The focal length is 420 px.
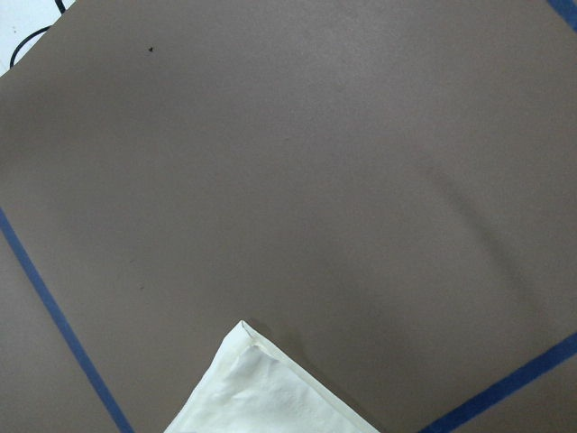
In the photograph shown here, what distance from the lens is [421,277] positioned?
0.256m

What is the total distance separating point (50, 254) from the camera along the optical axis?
0.324 metres

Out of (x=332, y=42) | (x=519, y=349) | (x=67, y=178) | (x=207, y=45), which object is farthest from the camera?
(x=67, y=178)

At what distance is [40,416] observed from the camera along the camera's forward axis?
0.322m

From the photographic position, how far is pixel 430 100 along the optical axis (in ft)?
0.847

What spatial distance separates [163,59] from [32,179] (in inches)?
5.66

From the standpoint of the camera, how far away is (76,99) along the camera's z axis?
32.4 centimetres

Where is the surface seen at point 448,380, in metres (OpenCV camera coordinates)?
(0.095, 0.099, 0.249)

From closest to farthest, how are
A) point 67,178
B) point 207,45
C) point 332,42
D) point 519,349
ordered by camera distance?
point 519,349, point 332,42, point 207,45, point 67,178

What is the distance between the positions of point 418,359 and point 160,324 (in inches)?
6.97

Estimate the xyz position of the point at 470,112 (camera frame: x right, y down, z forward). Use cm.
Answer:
(10.9, -6.2, 25.2)

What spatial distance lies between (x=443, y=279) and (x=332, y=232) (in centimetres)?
7.3

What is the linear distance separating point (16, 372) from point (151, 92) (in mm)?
244

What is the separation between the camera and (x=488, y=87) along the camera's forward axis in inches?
9.84

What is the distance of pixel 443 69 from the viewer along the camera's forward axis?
0.842 feet

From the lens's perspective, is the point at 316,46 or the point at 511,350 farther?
the point at 316,46

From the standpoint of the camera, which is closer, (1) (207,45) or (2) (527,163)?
(2) (527,163)

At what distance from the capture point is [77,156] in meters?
0.322

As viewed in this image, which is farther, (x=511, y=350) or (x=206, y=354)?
(x=206, y=354)

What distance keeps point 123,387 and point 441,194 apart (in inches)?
10.24

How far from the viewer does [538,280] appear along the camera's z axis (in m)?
0.240

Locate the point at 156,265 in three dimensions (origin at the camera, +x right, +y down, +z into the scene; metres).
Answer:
(-0.096, 0.037, 0.301)

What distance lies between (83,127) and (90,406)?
21.1 cm
